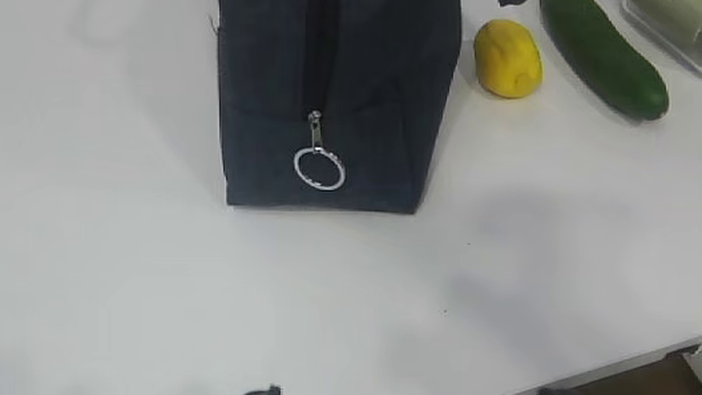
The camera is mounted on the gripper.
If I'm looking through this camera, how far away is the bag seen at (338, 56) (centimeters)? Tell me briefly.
The camera is separated from the bag seen at (338, 56) by 35 cm.
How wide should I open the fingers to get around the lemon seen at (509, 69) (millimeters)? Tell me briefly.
Measured across, the lemon seen at (509, 69) comes to 49 mm.
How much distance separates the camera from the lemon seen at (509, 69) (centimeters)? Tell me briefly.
From the viewpoint of this photo, the lemon seen at (509, 69) is 52 cm away.
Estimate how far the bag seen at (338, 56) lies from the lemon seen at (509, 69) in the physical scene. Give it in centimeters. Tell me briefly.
Going straight from the lemon seen at (509, 69) to the bag seen at (338, 56) covers 21 cm.
